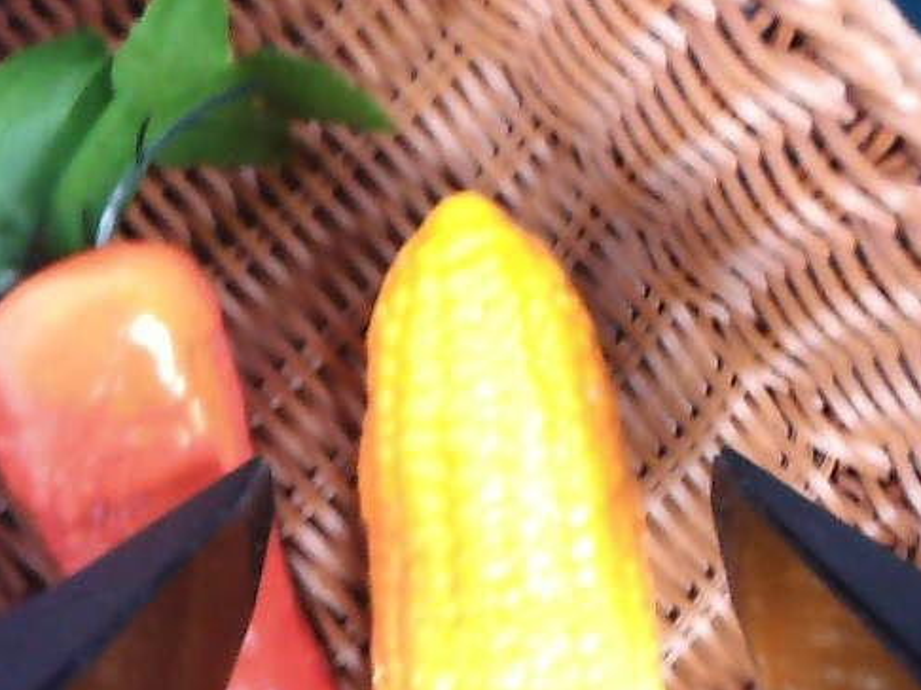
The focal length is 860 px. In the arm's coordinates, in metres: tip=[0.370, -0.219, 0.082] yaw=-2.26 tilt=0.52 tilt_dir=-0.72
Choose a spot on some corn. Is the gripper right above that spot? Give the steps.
Corn: at (508, 497)
Spot straight below the gripper: (501, 474)
Offset right in the picture ~ 0.001 m
Offset up in the picture ~ -0.003 m
Picture right, in the arm's axes = (cos(yaw), sin(yaw)) = (cos(-2.26), sin(-2.26)) = (-0.636, -0.772)
Picture up, in the arm's axes = (-sin(yaw), cos(yaw)) = (0.772, -0.636)
Move = offset right * picture right + offset up * picture up = 0.001 * (-0.636, -0.772) + (-0.003) * (0.772, -0.636) = (-0.003, 0.001) m
Goal = tip + move = (0.370, -0.219) + (-0.003, 0.001) = (0.367, -0.218) m
Distance to move = sqrt((-0.003)**2 + 0.001**2) = 0.003 m
Lined up (within 0.02 m)? 0.003 < 0.02, so yes
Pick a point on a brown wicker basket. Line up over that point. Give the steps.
Brown wicker basket: at (783, 194)
Spot straight below the gripper: (501, 474)
Offset right in the picture ~ 0.049 m
Offset up in the picture ~ 0.046 m
Picture right, in the arm's axes = (cos(yaw), sin(yaw)) = (cos(-2.26), sin(-2.26)) = (-0.636, -0.772)
Picture up, in the arm's axes = (-sin(yaw), cos(yaw)) = (0.772, -0.636)
Move = offset right * picture right + offset up * picture up = 0.049 * (-0.636, -0.772) + 0.046 * (0.772, -0.636) = (0.004, -0.067) m
Goal = tip + move = (0.370, -0.219) + (0.004, -0.067) = (0.374, -0.286) m
Distance to move = sqrt(0.004**2 + (-0.067)**2) = 0.067 m
Lined up before moving (within 0.02 m)? 0.067 >= 0.02, so no
